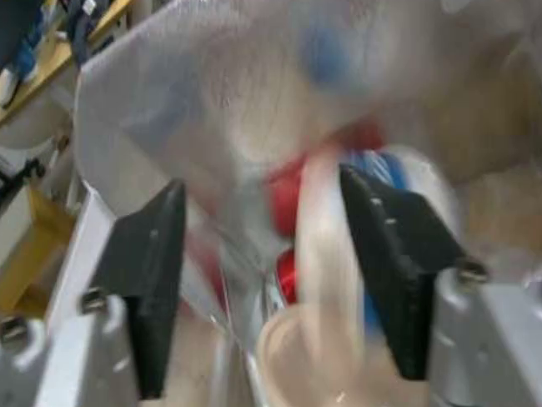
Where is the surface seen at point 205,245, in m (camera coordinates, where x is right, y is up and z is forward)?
(-0.061, -0.029, 0.373)

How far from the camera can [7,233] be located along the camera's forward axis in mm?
1599

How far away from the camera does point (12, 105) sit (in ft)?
3.810

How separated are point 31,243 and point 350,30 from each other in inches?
65.78

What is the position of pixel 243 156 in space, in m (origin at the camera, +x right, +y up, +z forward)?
(-0.024, 0.030, 0.346)

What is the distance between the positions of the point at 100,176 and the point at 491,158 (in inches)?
12.37

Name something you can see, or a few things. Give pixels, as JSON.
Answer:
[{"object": "red can", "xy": [287, 201]}, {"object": "clear cup", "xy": [328, 260]}]

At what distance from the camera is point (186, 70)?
0.286 m

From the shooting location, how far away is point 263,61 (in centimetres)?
28.7

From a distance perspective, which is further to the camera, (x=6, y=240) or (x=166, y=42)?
(x=6, y=240)

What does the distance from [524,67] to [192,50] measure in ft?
0.782

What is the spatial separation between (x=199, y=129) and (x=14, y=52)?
1032mm

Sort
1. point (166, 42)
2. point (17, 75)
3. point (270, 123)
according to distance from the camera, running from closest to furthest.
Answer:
point (166, 42)
point (270, 123)
point (17, 75)

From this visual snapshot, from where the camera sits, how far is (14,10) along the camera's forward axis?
1.027m

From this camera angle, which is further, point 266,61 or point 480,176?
point 480,176

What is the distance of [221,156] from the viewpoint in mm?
343

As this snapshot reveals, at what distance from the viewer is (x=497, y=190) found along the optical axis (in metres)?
0.354

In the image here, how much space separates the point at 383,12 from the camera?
271 mm
